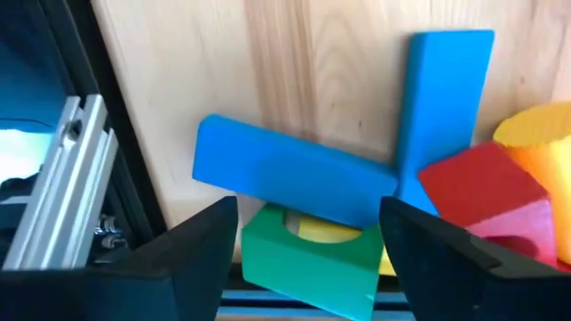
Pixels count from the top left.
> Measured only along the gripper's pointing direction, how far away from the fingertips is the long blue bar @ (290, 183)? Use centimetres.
2.0 centimetres
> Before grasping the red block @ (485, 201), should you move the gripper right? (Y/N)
Y
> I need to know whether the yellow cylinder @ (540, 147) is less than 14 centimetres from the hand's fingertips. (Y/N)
Y
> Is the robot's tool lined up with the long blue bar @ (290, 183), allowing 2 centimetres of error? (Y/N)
Y
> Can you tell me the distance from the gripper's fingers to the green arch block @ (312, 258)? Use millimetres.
23 millimetres
